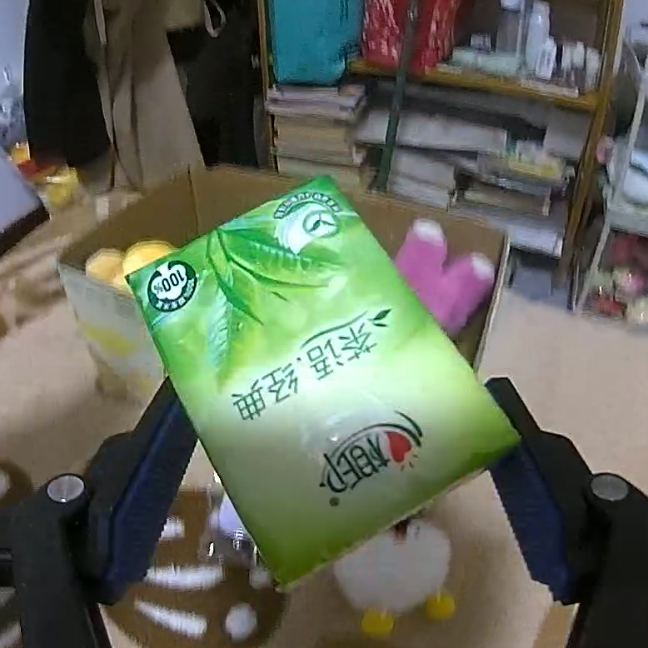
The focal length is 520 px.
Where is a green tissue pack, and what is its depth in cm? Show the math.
Pixel: (324, 367)
Edge pixels: (197, 438), (423, 305)
Size in pixels = √((423 − 197)² + (438 − 305)²) = 262 px
Real size ≈ 5.0 cm
Depth = focal length × real size ÷ size in pixels = 520 × 5.0 ÷ 262 = 9.9 cm
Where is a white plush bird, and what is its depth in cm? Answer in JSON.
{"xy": [403, 567], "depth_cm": 21.1}
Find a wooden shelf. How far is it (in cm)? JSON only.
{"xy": [479, 82], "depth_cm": 88.7}
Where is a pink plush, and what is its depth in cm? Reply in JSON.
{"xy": [445, 276], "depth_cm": 31.1}
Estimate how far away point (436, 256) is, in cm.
31.0
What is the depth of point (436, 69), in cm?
91.2
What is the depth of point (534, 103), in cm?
94.0
